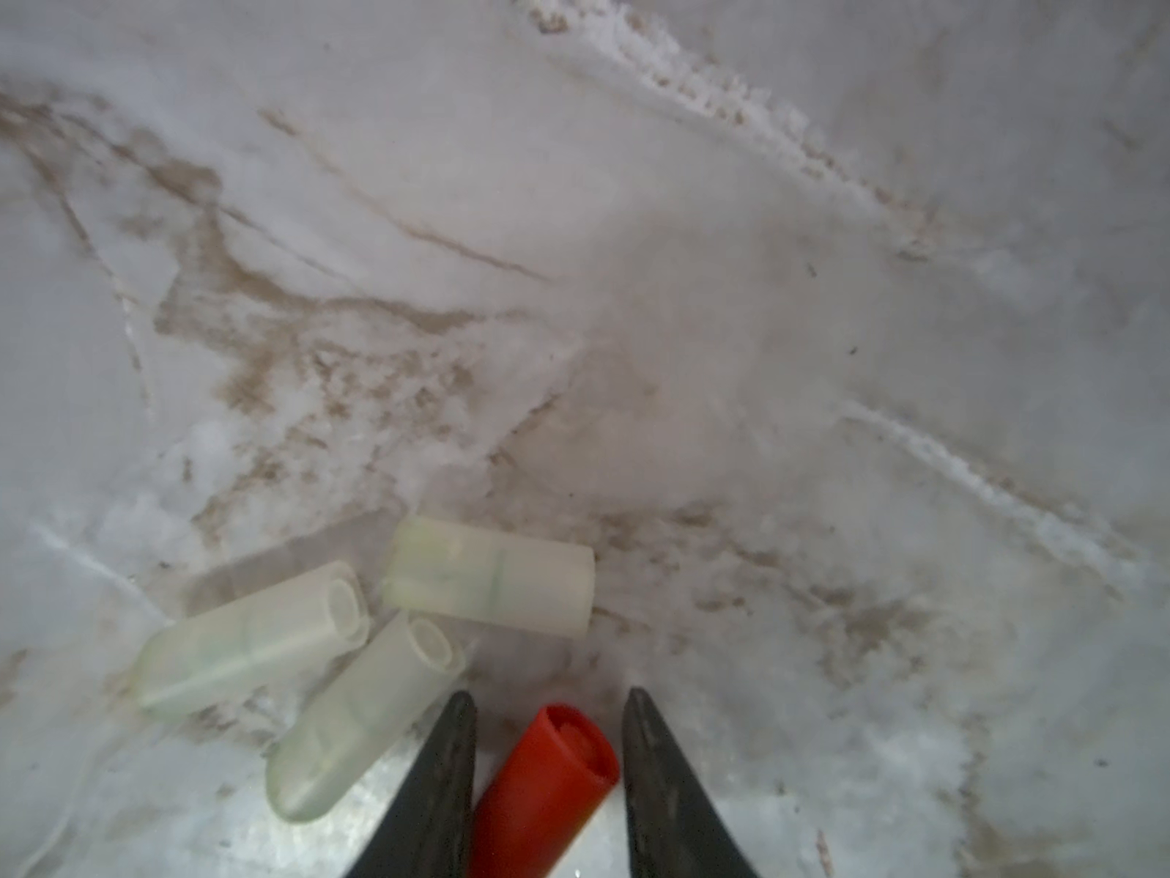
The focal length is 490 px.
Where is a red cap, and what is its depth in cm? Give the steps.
Pixel: (559, 774)
Edges: (496, 775), (577, 833)
Size in the image = √((577 − 496)² + (833 − 775)²) = 100 px
Actual size ≈ 1.6 cm
Depth = focal length × actual size ÷ size in the image = 490 × 1.6 ÷ 100 = 7.8 cm
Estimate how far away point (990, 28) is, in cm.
9.5
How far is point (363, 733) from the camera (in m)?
0.096
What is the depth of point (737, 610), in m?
0.098
